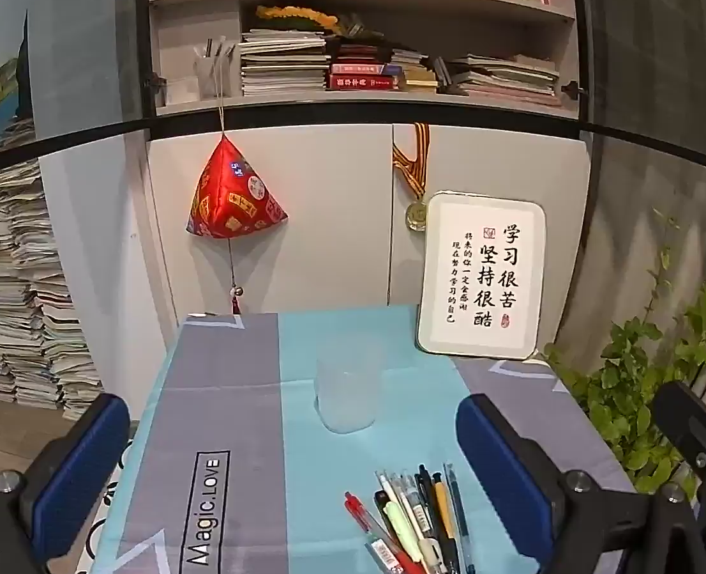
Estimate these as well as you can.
Along the camera's viewing axis, the spot at 440,412 is 19 inches out.
From the lens, the spot at 143,209 is about 29 inches away.
Judging by eye, the spot at 132,52 is 23 inches from the camera.
Between the spot at 22,314 and the spot at 132,52, the distance is 33 inches.
Looking through the camera, the spot at 564,202 is about 35 inches away.
In camera coordinates, the spot at 157,341 has a depth of 33 inches.
The distance from the camera to the spot at 362,180 is 32 inches.
